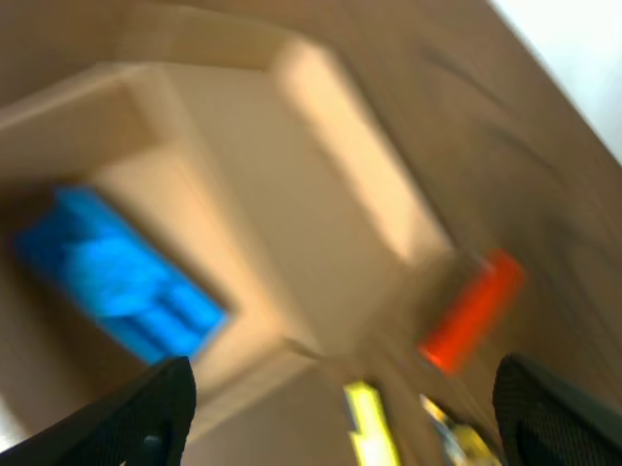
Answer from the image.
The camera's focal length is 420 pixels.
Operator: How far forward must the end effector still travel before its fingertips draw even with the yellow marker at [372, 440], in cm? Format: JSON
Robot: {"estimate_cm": 14.1}
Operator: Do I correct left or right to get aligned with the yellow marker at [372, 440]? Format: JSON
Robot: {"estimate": "right"}
